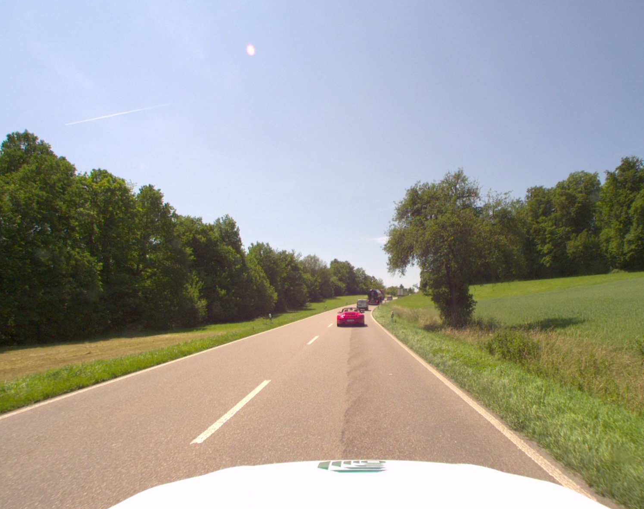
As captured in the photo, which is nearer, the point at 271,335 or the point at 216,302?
the point at 271,335

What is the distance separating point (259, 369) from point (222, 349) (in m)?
5.77

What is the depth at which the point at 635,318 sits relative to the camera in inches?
817

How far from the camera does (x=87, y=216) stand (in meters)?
49.5

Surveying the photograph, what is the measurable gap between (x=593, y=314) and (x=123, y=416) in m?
28.6

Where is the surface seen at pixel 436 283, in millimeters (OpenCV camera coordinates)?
(8039, 2021, 28656)

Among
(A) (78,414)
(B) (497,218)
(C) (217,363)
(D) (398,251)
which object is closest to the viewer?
(A) (78,414)

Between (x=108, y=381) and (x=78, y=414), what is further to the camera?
(x=108, y=381)

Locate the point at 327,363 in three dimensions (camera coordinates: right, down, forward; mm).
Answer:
(169, 2818, 10689)

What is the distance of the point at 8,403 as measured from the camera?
6.97 m

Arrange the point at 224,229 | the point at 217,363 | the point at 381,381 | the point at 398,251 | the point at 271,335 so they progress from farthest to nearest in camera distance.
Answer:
the point at 224,229 → the point at 398,251 → the point at 271,335 → the point at 217,363 → the point at 381,381

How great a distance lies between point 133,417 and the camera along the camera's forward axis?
5932 millimetres

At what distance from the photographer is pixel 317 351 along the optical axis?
530 inches

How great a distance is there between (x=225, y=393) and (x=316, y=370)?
8.96 ft

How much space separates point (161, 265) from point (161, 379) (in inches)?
1907

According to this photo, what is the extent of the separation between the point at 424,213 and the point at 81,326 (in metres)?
35.2

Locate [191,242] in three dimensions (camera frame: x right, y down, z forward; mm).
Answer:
(-21305, -1667, 71602)

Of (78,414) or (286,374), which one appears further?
(286,374)

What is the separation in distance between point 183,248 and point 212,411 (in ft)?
181

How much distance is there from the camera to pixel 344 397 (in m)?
6.62

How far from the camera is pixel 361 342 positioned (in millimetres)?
16176

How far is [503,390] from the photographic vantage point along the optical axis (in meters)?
5.87

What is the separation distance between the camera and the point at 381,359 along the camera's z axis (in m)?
11.1
